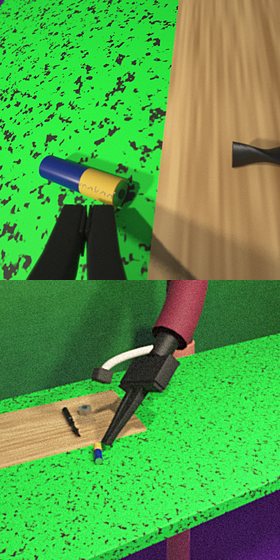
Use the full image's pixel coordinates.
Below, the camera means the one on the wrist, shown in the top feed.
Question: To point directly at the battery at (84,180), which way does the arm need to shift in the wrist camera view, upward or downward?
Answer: up

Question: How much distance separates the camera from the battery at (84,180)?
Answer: 0.11 m

